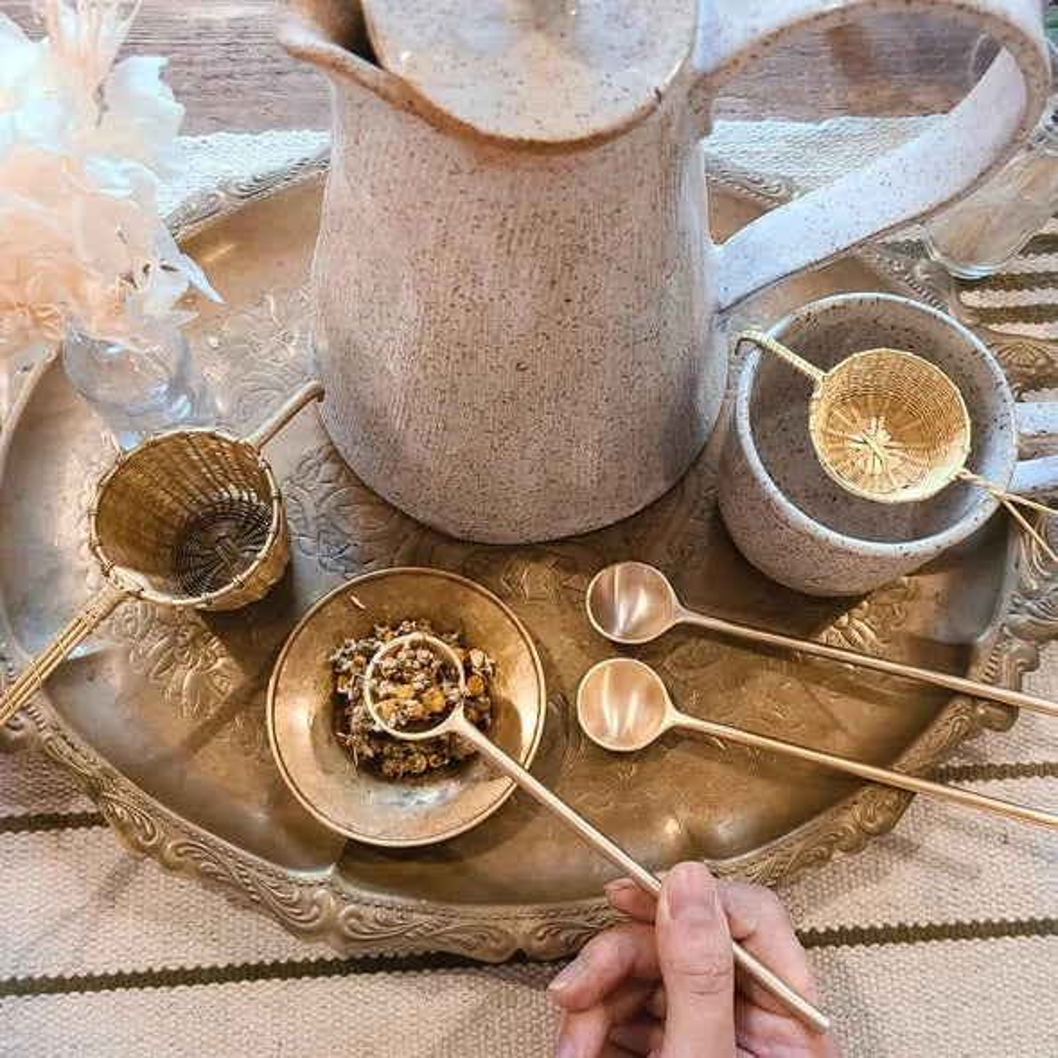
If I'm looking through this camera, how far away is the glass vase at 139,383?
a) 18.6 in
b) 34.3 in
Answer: a
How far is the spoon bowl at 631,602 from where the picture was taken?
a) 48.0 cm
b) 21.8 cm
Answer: a
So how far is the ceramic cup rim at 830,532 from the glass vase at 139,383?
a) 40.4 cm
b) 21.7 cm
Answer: b
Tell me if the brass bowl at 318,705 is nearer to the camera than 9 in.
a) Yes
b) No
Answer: b
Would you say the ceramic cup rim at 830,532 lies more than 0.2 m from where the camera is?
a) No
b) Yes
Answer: b
